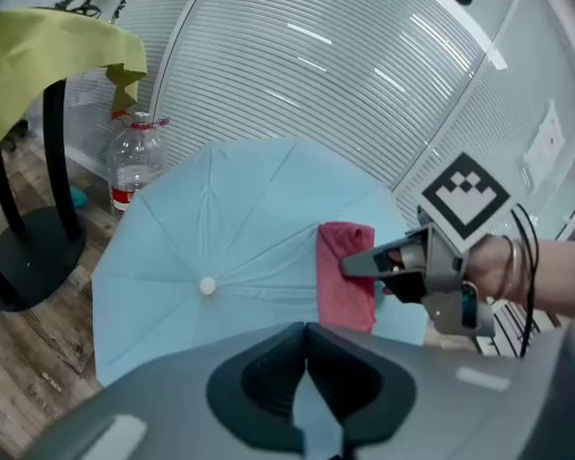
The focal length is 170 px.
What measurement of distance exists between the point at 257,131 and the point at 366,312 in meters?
0.680

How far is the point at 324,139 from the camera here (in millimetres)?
602

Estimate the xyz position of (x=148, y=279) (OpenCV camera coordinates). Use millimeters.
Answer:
(-209, 72, 214)

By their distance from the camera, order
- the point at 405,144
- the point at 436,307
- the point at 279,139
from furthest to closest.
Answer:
the point at 405,144, the point at 279,139, the point at 436,307

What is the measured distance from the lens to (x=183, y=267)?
218 millimetres

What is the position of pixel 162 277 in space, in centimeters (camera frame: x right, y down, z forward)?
(-18.1, 6.6, 21.3)

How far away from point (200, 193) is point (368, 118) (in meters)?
0.626

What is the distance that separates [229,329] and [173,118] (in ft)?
2.780

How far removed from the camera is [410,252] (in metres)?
0.135

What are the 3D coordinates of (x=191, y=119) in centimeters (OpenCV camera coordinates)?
(-40.1, -46.2, 60.0)

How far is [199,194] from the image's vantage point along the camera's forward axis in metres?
0.290

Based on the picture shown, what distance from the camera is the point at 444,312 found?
0.105m

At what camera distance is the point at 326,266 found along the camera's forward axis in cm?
22.1

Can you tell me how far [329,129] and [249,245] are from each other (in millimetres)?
568

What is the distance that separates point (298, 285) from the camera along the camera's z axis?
213 millimetres

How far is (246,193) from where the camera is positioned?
29.1 cm

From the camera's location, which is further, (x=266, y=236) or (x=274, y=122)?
(x=274, y=122)

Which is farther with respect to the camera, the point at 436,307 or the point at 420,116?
the point at 420,116

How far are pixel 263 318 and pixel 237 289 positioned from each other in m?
0.048

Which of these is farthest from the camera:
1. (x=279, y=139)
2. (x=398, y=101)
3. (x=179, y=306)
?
(x=398, y=101)

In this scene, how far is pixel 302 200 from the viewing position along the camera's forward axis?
29.1cm

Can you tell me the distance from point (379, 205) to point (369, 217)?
5.2cm

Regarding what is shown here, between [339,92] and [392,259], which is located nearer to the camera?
[392,259]
